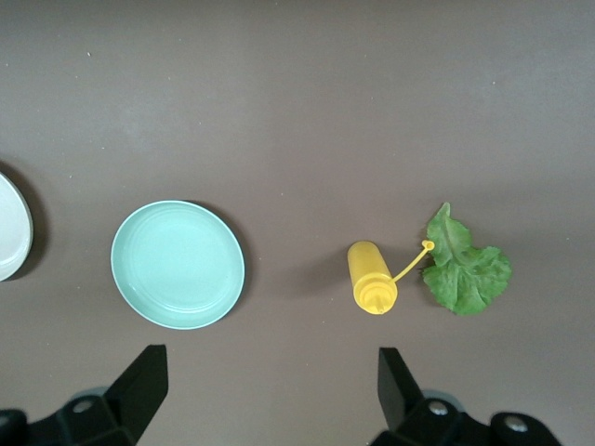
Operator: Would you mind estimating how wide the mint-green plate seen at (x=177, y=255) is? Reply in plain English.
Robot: The width of the mint-green plate seen at (x=177, y=255) is 20 centimeters.
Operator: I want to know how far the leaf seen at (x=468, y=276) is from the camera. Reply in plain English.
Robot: In camera coordinates, the leaf seen at (x=468, y=276) has a depth of 52 centimeters.
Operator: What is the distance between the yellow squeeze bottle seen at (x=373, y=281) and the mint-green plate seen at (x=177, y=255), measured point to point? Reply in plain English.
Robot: The direct distance between the yellow squeeze bottle seen at (x=373, y=281) and the mint-green plate seen at (x=177, y=255) works out to 30 centimeters.
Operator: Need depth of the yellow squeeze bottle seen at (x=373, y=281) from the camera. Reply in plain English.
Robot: The yellow squeeze bottle seen at (x=373, y=281) sits 39 centimeters from the camera.
